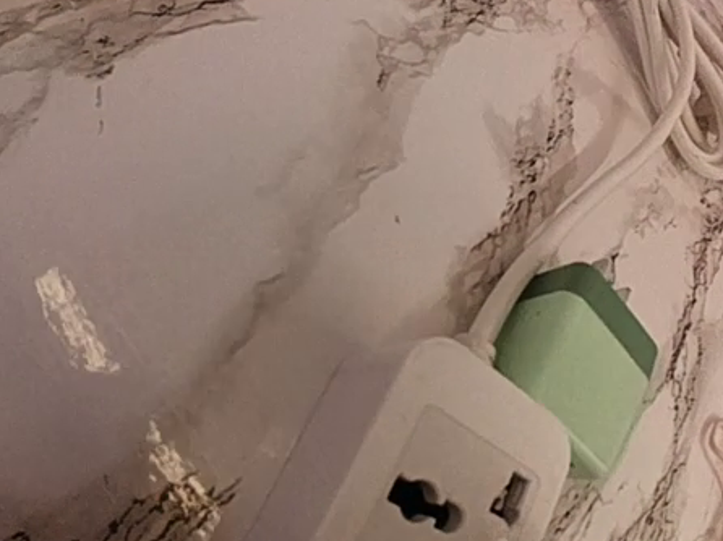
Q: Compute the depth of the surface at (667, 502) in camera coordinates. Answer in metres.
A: 0.167 m
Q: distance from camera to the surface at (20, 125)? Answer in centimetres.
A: 10.5 cm
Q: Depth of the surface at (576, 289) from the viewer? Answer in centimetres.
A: 13.2 cm
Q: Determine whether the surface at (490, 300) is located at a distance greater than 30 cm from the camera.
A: No
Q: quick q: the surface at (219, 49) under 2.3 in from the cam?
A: No
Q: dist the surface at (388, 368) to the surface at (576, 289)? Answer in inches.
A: 2.4 in
